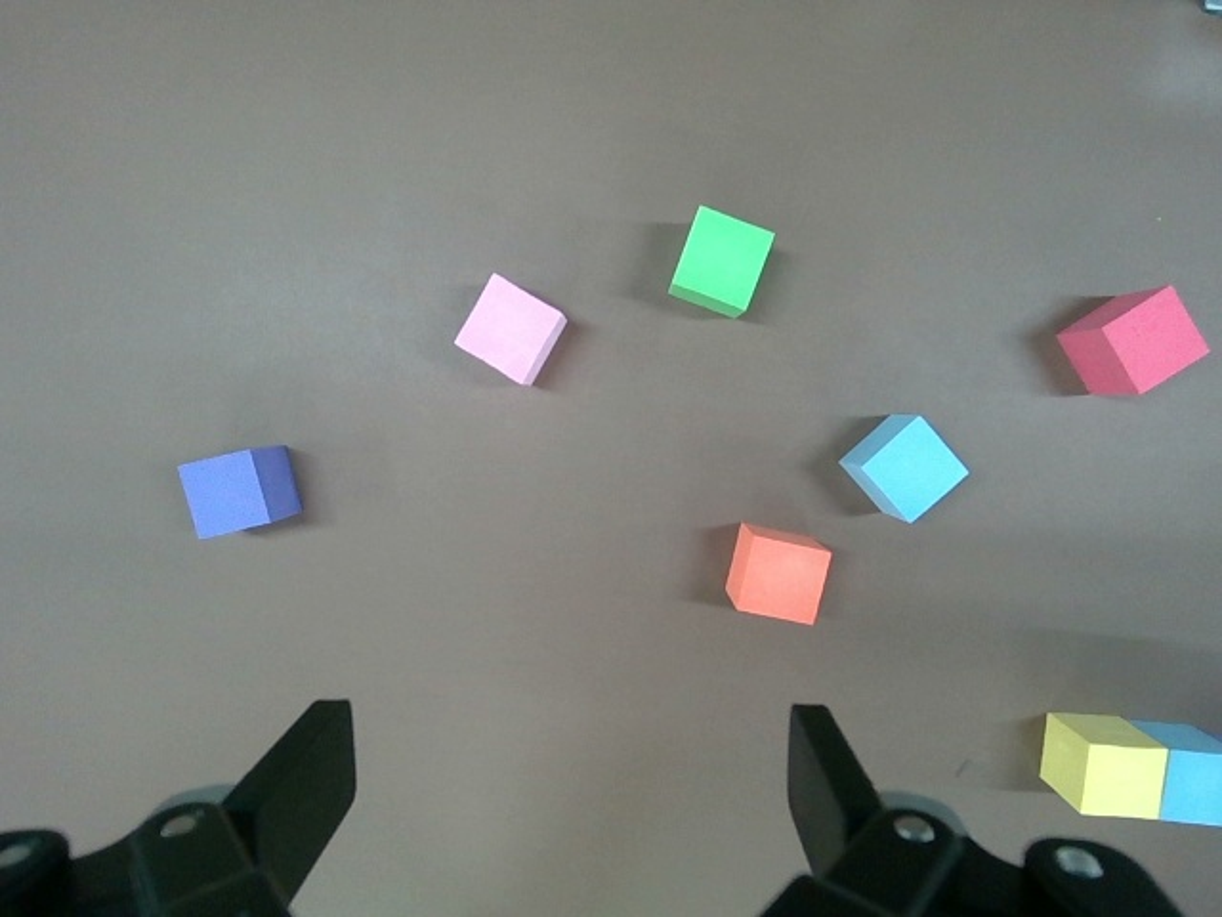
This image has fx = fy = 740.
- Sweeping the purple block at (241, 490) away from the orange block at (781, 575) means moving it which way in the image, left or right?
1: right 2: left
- 2: left
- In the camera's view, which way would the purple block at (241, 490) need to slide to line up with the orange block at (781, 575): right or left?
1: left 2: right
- 2: right
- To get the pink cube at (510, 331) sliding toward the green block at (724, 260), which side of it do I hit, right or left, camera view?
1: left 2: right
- 1: left
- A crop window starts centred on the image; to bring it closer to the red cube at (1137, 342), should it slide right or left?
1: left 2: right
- 2: right
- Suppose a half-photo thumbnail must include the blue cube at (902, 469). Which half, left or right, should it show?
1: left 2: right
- 2: right
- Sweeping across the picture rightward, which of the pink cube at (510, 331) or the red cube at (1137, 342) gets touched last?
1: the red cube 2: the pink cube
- 1: the red cube
